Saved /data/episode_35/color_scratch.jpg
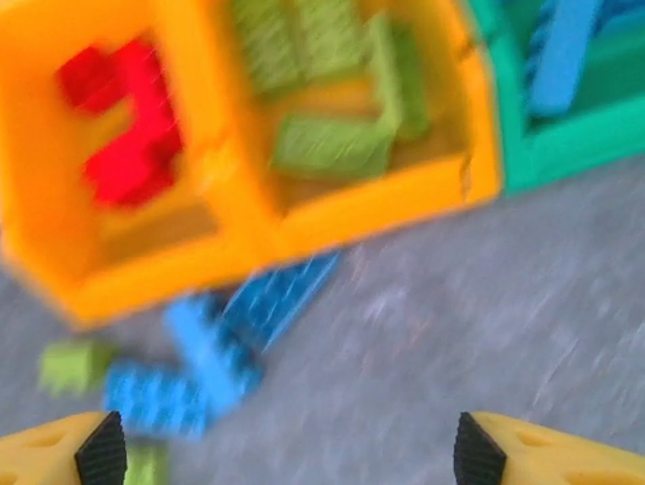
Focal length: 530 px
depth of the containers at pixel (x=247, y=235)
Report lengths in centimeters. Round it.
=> Looks like 26 cm.
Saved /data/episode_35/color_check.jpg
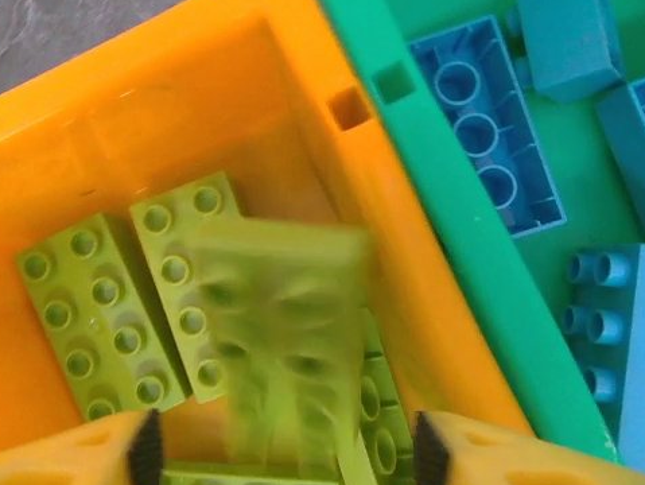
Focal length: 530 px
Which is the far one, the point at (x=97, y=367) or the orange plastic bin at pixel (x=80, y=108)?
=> My answer is the point at (x=97, y=367).
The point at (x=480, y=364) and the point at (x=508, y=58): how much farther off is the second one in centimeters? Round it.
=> 5 cm more distance.
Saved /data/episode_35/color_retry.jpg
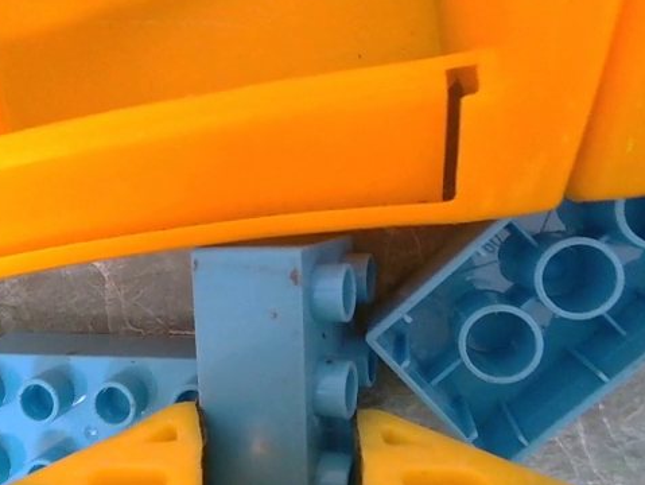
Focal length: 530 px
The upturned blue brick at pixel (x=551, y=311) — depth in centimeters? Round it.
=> It's roughly 10 cm from the lens.
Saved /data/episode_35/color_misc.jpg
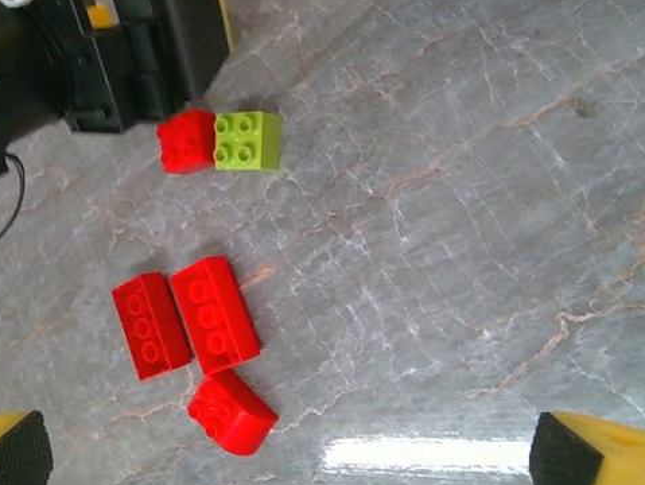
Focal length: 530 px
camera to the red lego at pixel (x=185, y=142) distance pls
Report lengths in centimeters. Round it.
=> That's 31 cm.
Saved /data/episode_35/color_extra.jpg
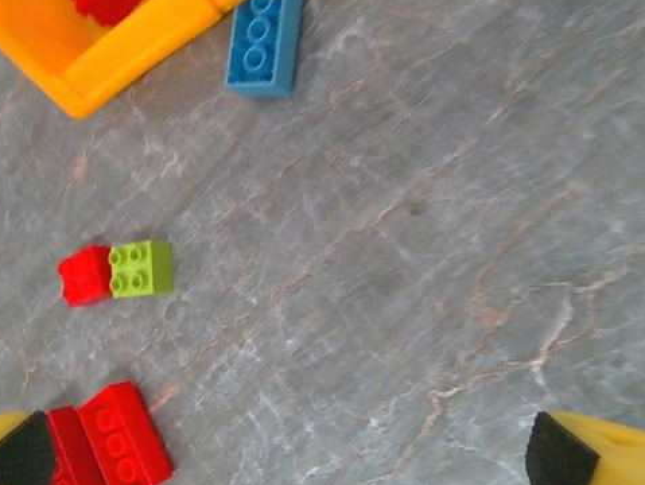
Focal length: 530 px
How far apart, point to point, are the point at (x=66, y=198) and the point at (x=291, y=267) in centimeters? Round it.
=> 19 cm or so.
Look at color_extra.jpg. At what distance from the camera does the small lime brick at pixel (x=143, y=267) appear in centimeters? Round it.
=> I'd say 31 cm.
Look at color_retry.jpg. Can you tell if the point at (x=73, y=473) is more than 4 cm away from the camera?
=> yes
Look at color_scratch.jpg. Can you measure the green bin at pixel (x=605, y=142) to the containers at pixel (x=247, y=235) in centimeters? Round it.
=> Estimated: 17 cm.
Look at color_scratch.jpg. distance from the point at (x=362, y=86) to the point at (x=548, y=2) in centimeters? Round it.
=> About 10 cm.
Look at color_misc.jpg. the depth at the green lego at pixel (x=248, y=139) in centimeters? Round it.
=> About 29 cm.
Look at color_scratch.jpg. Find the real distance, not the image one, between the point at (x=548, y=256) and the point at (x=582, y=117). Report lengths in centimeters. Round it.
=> Approximately 8 cm.
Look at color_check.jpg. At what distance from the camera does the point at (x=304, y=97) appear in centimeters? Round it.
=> 11 cm from the camera.
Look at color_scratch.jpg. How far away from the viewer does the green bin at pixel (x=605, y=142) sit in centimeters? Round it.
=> I'd say 25 cm.
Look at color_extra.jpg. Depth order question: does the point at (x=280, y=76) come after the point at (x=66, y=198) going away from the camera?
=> no
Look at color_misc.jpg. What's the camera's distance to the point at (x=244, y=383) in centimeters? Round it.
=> It's 32 cm away.
